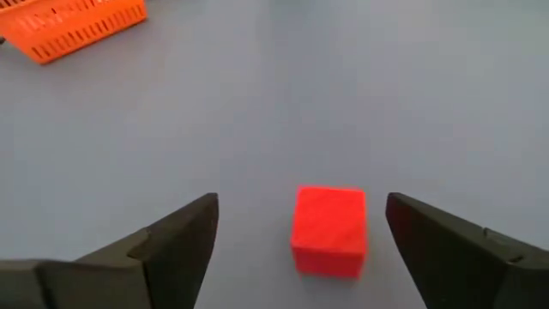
The range from the camera to the surface at (229, 156) is one hundred eighty millimetres.
Between the surface at (366, 75) and the pink-red cube at pixel (328, 231), the one that comes first in depth is the pink-red cube at pixel (328, 231).
The depth of the surface at (164, 16) is three hundred twenty-four millimetres.
Comparing the surface at (128, 26) with the surface at (250, 235), the object at greater depth is the surface at (128, 26).
Seen from the camera, the surface at (151, 216) lies at a depth of one hundred fifty-nine millimetres.
